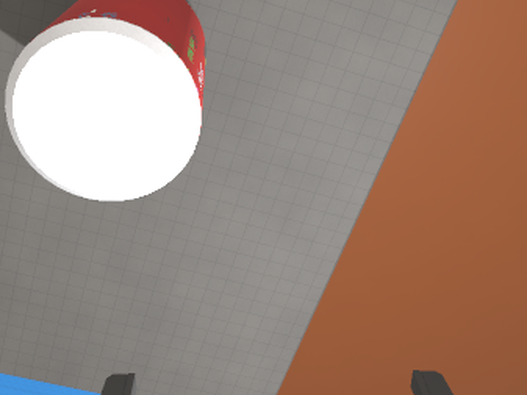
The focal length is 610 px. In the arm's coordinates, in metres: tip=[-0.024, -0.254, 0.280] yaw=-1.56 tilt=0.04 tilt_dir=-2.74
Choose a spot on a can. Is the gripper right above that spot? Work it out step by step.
Can: pixel (111, 91)
Going straight down, the gripper lands at: (242, 101)
Offset right in the image ≈ -0.053 m
Offset up in the image ≈ 0.043 m
Image right, in the arm's axes = (cos(yaw), sin(yaw)) = (cos(-1.56), sin(-1.56)) = (0.011, -1.000)
Image up, in the arm's axes = (-sin(yaw), cos(yaw)) = (1.000, 0.011)
Move = offset right * image right + offset up * image up = -0.053 * (0.011, -1.000) + 0.043 * (1.000, 0.011) = (0.042, 0.053) m
Goal = tip + move = (-0.024, -0.254) + (0.042, 0.053) = (0.018, -0.201) m
Distance to move = sqrt(0.042^2 + 0.053^2) = 0.068 m
Lined up (within 0.02 m)? 0.068 >= 0.02, so no
